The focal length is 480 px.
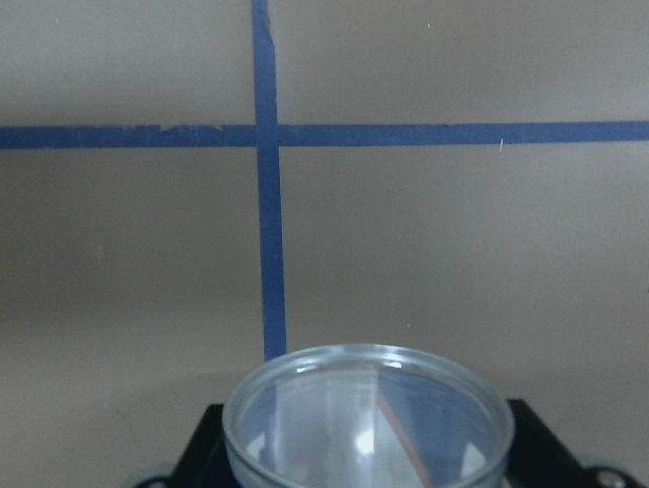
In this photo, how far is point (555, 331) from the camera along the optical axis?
0.24 metres

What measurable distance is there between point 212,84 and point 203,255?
0.08 m

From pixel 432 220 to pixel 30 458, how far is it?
214mm

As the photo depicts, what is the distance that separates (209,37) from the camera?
0.732ft

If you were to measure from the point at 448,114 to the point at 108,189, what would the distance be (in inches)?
6.39

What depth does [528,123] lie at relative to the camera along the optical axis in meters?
0.23

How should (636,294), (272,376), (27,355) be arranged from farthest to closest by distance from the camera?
(636,294) → (27,355) → (272,376)

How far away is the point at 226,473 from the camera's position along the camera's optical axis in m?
0.11

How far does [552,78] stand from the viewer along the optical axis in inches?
9.25

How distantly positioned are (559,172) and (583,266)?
0.156ft

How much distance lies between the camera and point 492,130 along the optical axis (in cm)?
23.2

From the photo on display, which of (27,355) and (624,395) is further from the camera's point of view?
(624,395)

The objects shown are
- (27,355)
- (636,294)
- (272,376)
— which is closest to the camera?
(272,376)

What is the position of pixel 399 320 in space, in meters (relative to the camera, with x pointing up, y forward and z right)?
(-0.036, 0.230, 0.036)

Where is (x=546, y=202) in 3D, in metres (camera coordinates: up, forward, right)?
(0.020, 0.235, 0.109)

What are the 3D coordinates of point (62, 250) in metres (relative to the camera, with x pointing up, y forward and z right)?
(-0.003, 0.219, -0.118)

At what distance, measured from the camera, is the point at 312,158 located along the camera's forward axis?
226 mm

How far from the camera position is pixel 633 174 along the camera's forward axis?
239mm

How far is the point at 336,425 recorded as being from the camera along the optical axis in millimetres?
173

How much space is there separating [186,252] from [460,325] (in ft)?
0.44

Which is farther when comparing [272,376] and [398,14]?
[398,14]

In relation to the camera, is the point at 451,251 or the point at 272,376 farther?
the point at 451,251

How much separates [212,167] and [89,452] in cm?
14.1
